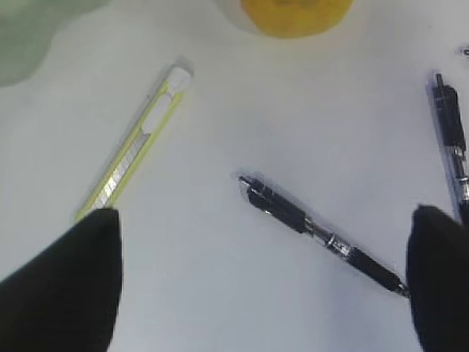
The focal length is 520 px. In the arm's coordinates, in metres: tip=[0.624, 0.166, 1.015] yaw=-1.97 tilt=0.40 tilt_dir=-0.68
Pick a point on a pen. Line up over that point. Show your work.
Pen: pixel (263, 198)
Where the gripper would land: (220, 160)
Error right in the image: about 0.029 m
Error up in the image: about -0.025 m
Image right, in the arm's axes = (cos(yaw), sin(yaw)) = (cos(-1.97), sin(-1.97)) = (-0.389, -0.921)
Image up, in the arm's axes = (-sin(yaw), cos(yaw)) = (0.921, -0.389)
Move = error right * image right + error up * image up = 0.029 * (-0.389, -0.921) + (-0.025) * (0.921, -0.389) = (-0.034, -0.017) m
Goal = tip + move = (0.624, 0.166) + (-0.034, -0.017) = (0.590, 0.149) m
Distance to move = sqrt((-0.034)^2 + (-0.017)^2) = 0.038 m
Already lined up (within 0.02 m)? 0.038 >= 0.02, so no
